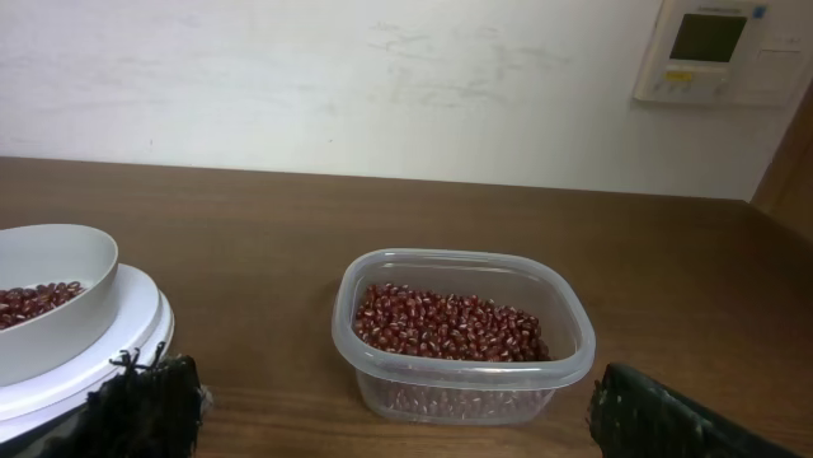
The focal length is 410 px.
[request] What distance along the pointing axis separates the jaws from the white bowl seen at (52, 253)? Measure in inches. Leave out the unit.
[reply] 7.4
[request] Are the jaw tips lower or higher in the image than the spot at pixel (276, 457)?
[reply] higher
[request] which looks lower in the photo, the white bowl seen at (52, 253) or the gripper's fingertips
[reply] the gripper's fingertips
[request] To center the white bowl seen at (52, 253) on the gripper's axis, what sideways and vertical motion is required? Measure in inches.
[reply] 10.0 to the left, then 2.7 down
